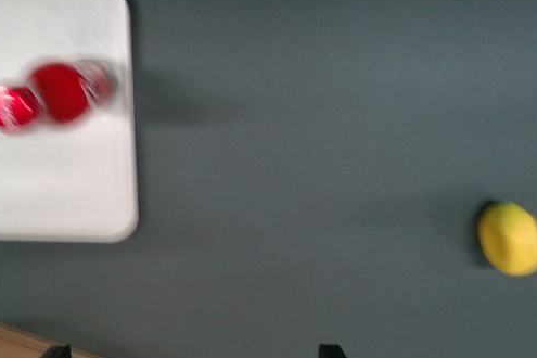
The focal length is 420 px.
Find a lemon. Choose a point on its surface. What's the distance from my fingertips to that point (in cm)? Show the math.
Where the fingertips would meet: at (190, 353), depth ≈ 15.5 cm
Lemon: at (511, 237), depth ≈ 43.5 cm
Forward = object depth - fingertip depth = 43.5 - 15.5 = 28.0 cm
Right of the fingertips ≈ 31.9 cm
Down from the fingertips ≈ -2.5 cm
Straight-line distance = √(forward² + right² + down²) = √(28.0² + 31.9² + (-2.5)²) = 42.5 cm
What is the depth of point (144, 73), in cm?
41.0
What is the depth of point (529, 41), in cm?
40.8
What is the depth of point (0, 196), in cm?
45.2
